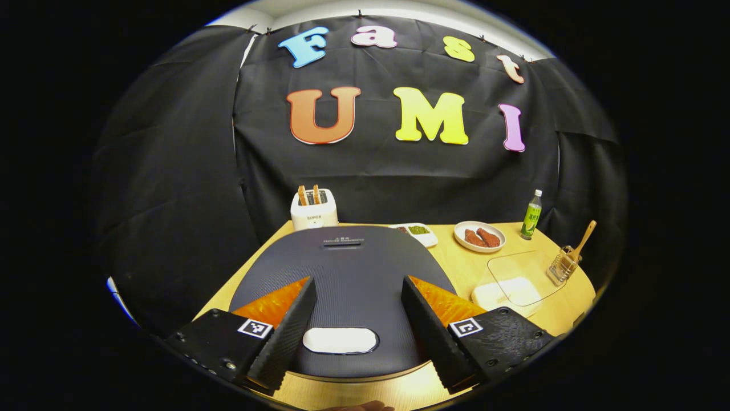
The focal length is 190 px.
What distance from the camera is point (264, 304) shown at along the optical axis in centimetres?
9.2

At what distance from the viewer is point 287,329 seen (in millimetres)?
73

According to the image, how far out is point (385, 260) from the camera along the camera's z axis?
7.45 inches

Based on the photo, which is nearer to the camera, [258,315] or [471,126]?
[258,315]

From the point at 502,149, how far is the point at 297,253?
0.906 meters

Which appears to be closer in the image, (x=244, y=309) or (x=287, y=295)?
(x=244, y=309)

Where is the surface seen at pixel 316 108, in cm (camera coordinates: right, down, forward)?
(-18.6, -44.6, 61.5)

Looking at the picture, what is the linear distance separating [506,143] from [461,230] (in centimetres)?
52.5

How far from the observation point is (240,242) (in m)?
0.716

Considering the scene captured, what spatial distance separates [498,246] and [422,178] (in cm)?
41.7

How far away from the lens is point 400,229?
0.643 metres

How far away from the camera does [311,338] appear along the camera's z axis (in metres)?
0.091

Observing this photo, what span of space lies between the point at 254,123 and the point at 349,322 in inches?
33.59

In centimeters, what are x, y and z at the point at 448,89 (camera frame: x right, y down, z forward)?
(37.6, -58.3, 57.0)

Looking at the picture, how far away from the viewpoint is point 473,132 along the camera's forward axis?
0.631 meters

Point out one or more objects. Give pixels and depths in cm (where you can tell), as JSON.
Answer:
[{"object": "white toaster", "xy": [313, 209], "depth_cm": 43.2}, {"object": "wooden spoon", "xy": [582, 240]}, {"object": "white rice box", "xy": [506, 291]}, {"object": "wooden table", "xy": [456, 268], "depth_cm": 41.5}, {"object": "green bottle", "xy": [531, 214]}, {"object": "wire chopstick holder", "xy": [562, 267]}]

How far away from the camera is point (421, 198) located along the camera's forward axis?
28.70 inches

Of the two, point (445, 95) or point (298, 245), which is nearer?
point (298, 245)
